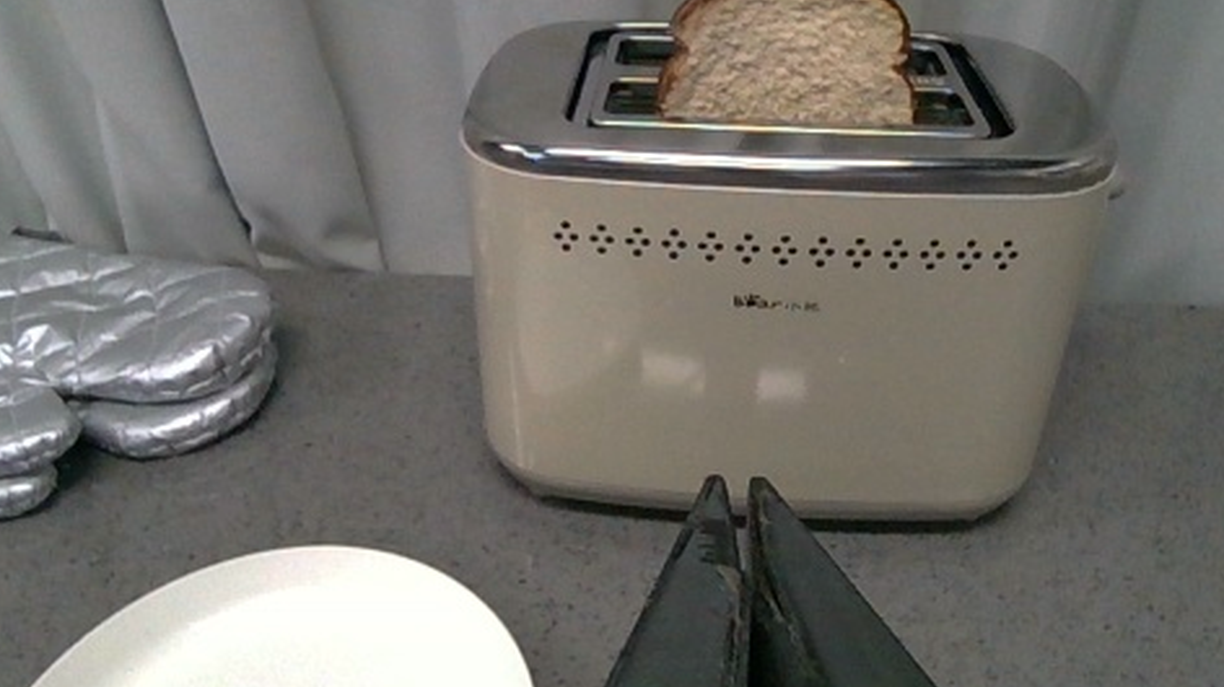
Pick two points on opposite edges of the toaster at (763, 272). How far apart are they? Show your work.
Physical span ≈ 23.9 cm
Endpoints: (472, 261), (1084, 285)
Apparent span = √((1084 - 472)² + (285 - 261)²) = 612 px
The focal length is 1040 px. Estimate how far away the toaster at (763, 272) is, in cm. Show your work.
Depth = focal length × physical span / apparent span = 1040 × 23.9 / 612 = 40.6 cm
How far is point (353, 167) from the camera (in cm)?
63.4
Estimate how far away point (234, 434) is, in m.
0.52
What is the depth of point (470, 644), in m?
0.40
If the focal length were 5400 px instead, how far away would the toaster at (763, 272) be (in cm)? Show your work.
Depth = focal length × physical span / apparent span = 5400 × 23.9 / 612 = 210.9 cm
